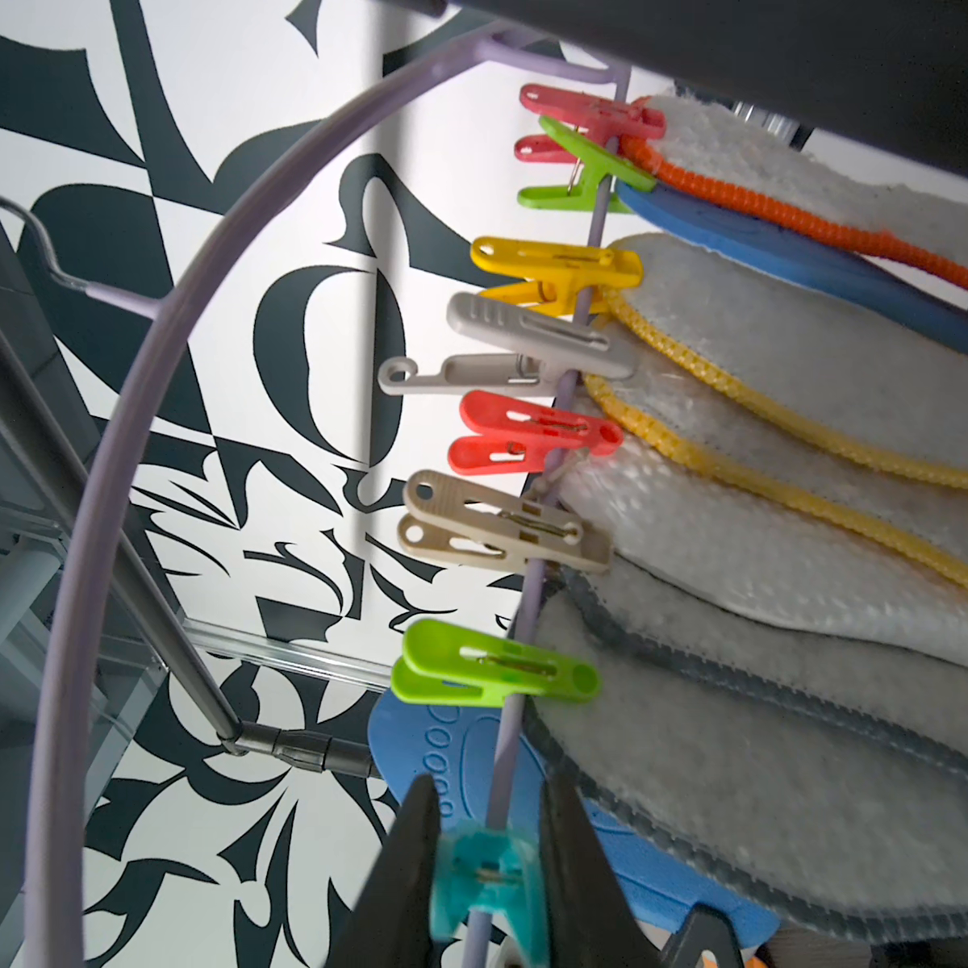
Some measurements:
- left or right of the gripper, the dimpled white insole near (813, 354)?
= right
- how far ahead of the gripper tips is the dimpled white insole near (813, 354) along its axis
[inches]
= 4.3
